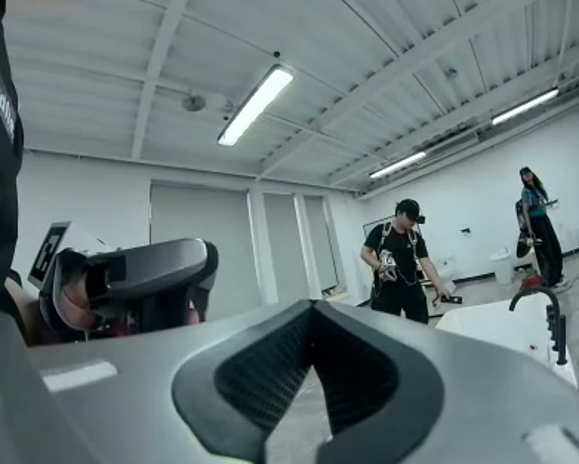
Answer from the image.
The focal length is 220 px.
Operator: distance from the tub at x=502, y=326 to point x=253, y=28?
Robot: As the crow flies, the tub at x=502, y=326 to point x=253, y=28 is 3.01 meters.
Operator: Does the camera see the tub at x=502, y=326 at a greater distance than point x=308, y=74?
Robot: No
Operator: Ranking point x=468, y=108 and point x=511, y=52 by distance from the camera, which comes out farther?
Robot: Between point x=511, y=52 and point x=468, y=108, the one that lies farther from the camera is point x=468, y=108.
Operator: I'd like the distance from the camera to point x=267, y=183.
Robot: The distance from the camera to point x=267, y=183 is 4.33 meters.
